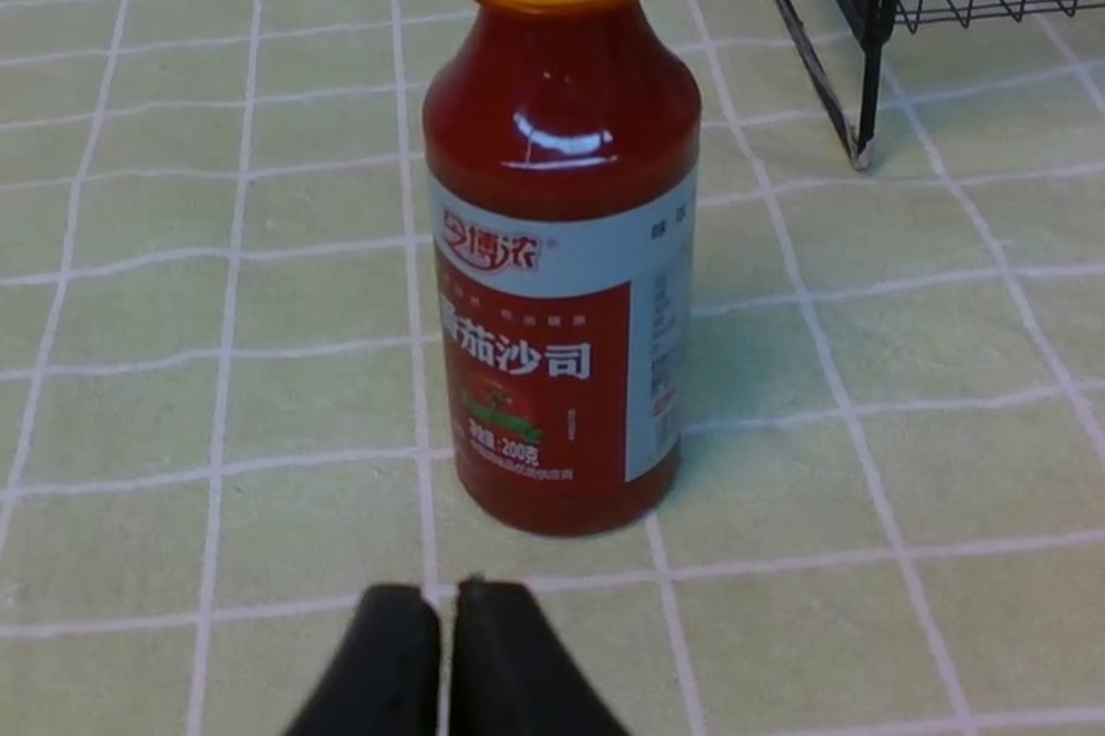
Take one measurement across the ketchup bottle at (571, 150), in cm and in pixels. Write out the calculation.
Physical size ~ 4.7 cm
Edge pixels: (426, 150), (696, 150)
Size in pixels = 696 - 426 = 270 px
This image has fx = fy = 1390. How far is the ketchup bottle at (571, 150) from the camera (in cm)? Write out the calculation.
Depth = focal length * physical size / size in pixels = 1390 * 4.7 / 270 = 24.2 cm
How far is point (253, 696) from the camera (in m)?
0.273
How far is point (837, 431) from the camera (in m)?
0.309
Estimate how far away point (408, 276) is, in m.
0.364
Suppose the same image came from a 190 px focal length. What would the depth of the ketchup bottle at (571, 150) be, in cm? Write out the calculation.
Depth = focal length * physical size / size in pixels = 190 * 4.7 / 270 = 3.3 cm
